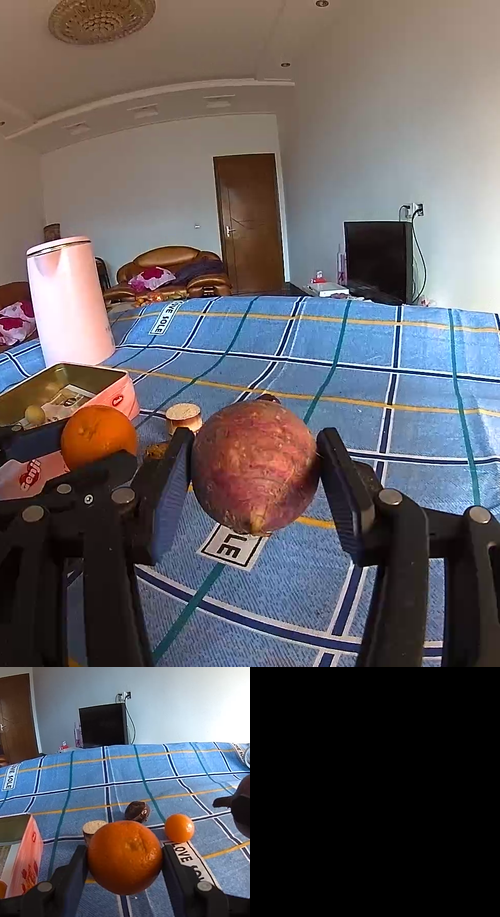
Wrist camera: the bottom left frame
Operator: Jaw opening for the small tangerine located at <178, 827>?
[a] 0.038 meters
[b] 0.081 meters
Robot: [a]
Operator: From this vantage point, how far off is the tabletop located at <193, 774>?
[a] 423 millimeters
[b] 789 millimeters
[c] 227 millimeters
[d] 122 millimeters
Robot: [a]
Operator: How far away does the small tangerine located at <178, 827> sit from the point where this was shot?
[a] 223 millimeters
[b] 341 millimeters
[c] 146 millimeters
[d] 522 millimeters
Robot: [a]
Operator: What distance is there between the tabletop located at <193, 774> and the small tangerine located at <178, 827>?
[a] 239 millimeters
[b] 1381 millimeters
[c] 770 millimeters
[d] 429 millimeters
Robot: [a]
